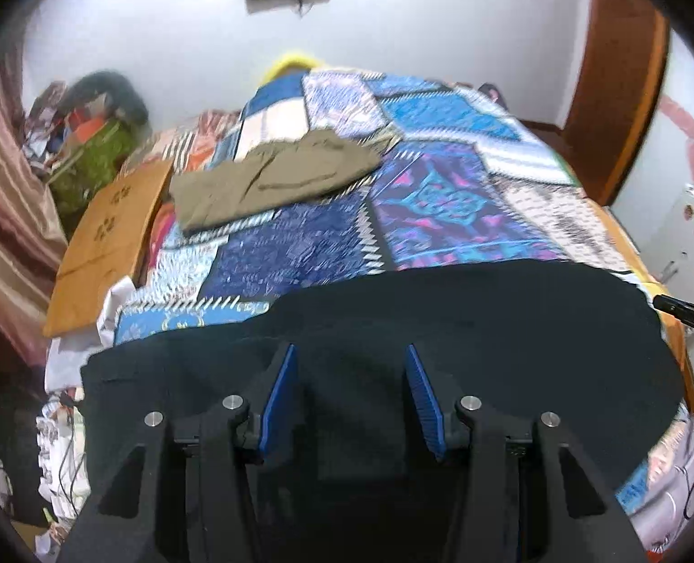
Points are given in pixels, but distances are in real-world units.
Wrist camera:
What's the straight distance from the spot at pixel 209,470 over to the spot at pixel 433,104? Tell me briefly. They're about 0.694 m apart.
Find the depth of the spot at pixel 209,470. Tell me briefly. About 0.048 m from the camera.
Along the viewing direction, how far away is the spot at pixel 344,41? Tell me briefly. 1.063 m.
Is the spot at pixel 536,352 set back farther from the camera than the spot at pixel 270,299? No.
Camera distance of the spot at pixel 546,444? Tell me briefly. Roughly 0.051 m from the viewpoint.
